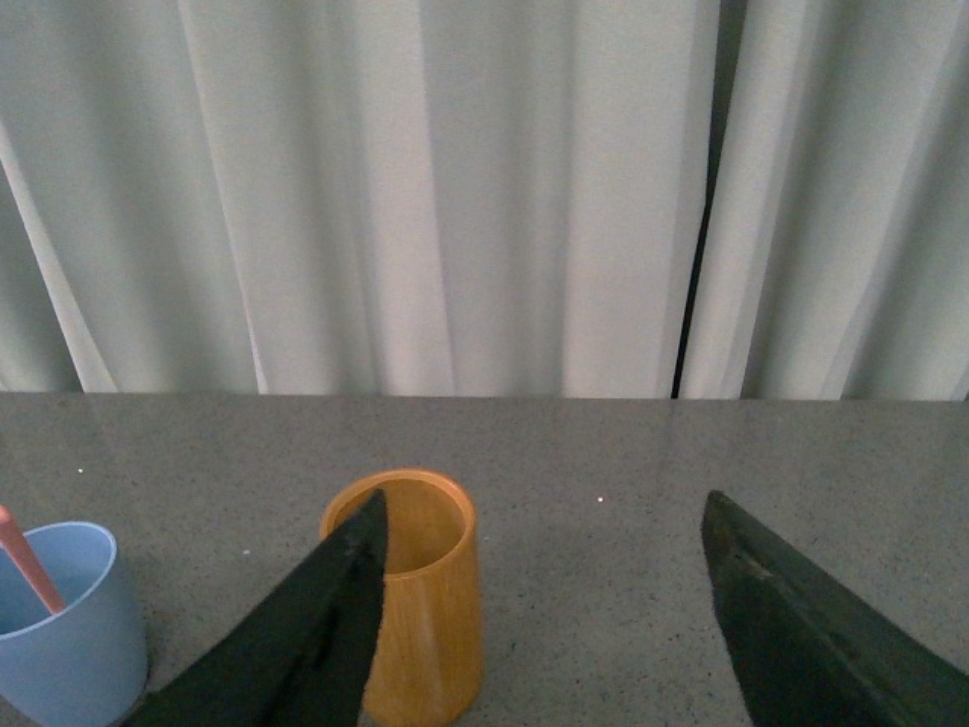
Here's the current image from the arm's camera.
Prompt: Can you tell me how I should move the hand, sideways, vertically and forward or back, to get to the blue cup at (61, 644) (cm)? Return JSON. Count left and down and forward as positive.
Response: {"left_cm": 21.9, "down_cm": 19.7, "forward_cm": 11.2}

Prompt: Give the end-effector-frame move to the chopstick at (28, 565), all three parts. Measure in cm. Return JSON. Positive means left and down and forward.
Response: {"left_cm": 20.7, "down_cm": 13.3, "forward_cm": 10.6}

Prompt: to reach the holder at (417, 608) the gripper should move how much each direction in its frame
Measure in cm. Return JSON. Count left and down and forward as positive.
Response: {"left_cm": 4.1, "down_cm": 17.4, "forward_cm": 11.8}

